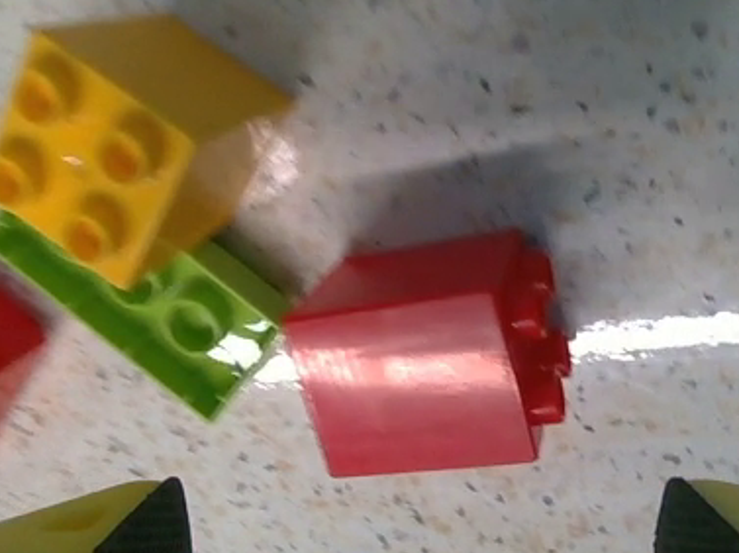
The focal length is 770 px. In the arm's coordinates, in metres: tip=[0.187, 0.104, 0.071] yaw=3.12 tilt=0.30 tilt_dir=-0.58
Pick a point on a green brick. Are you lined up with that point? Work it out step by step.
Green brick: at (200, 322)
Spot straight below the gripper: (473, 386)
Offset right in the image ≈ -0.062 m
Offset up in the image ≈ -0.004 m
Image right, in the arm's axes = (cos(yaw), sin(yaw)) = (cos(3.12), sin(3.12)) = (-1.000, 0.022)
Image up, in the arm's axes = (-sin(yaw), cos(yaw)) = (-0.022, -1.000)
Move = offset right × image right + offset up × image up = -0.062 × (-1.000, 0.022) + (-0.004) × (-0.022, -1.000) = (0.062, 0.003) m
Goal = tip + move = (0.187, 0.104) + (0.062, 0.003) = (0.249, 0.107) m
Length of the move = √(0.062² + 0.003²) = 0.062 m
Lined up (within 0.02 m)? 0.062 ≥ 0.02, so no
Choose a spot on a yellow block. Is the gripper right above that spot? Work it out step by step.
Yellow block: at (136, 126)
Spot straight below the gripper: (473, 386)
Offset right in the image ≈ -0.051 m
Offset up in the image ≈ 0.043 m
Image right, in the arm's axes = (cos(yaw), sin(yaw)) = (cos(3.12), sin(3.12)) = (-1.000, 0.022)
Image up, in the arm's axes = (-sin(yaw), cos(yaw)) = (-0.022, -1.000)
Move = offset right × image right + offset up × image up = -0.051 × (-1.000, 0.022) + 0.043 × (-0.022, -1.000) = (0.050, -0.044) m
Goal = tip + move = (0.187, 0.104) + (0.050, -0.044) = (0.237, 0.060) m
Length of the move = √(0.050² + (-0.044)²) = 0.067 m
Lined up (within 0.02 m)? 0.067 ≥ 0.02, so no
